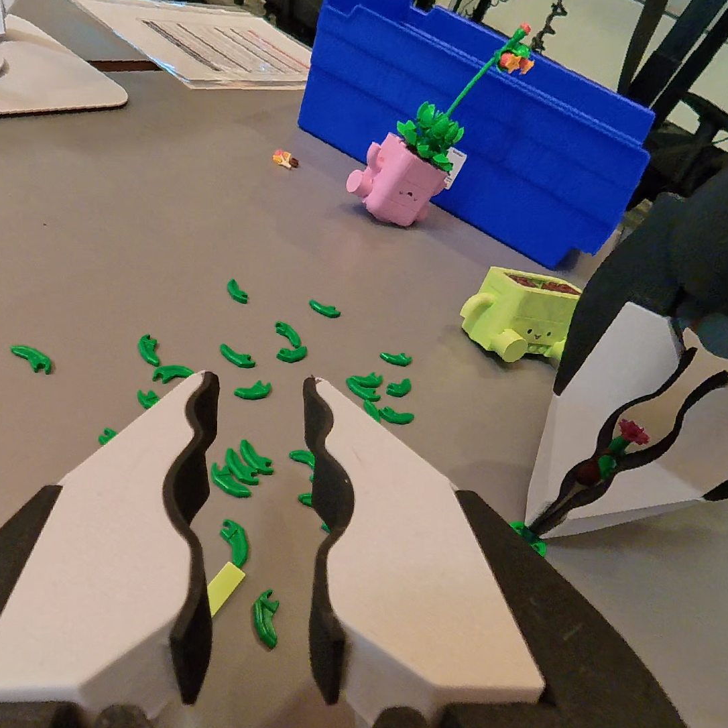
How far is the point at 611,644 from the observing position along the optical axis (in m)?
0.07

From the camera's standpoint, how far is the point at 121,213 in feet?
1.02

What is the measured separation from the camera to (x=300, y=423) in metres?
0.25

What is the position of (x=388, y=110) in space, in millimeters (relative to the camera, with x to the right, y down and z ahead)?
(11, -205, 491)

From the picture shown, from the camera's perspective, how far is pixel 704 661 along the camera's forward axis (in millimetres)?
244

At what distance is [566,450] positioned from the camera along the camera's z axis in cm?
22.1

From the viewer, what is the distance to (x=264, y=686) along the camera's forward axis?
154 mm

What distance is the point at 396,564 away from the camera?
7.8 centimetres

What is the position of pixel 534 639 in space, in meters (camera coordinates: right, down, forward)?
(0.021, 0.036, 0.070)

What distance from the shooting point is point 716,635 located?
26.0 cm

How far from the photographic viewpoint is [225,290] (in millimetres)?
298

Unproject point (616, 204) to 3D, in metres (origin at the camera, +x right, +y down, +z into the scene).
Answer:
(0.179, -0.113, 0.464)
